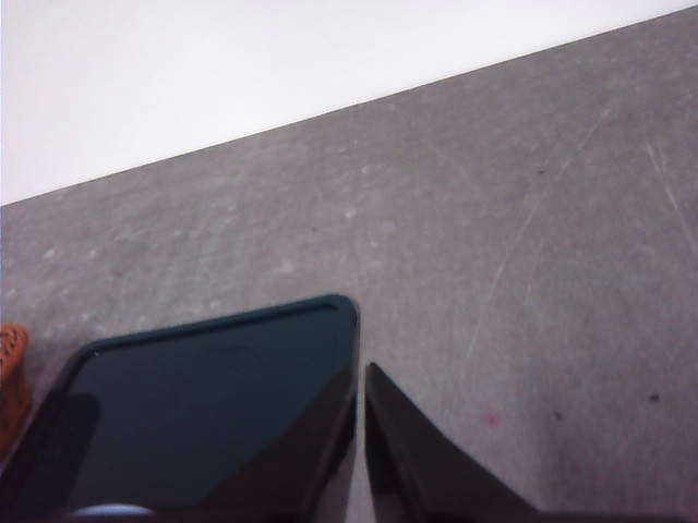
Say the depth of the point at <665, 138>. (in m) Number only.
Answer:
0.444
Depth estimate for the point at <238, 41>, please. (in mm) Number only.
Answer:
660
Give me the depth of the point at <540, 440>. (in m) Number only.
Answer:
0.276
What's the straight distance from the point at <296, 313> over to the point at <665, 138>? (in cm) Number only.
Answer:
36.2
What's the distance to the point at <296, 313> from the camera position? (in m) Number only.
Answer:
0.403
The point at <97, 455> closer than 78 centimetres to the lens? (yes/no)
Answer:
Yes
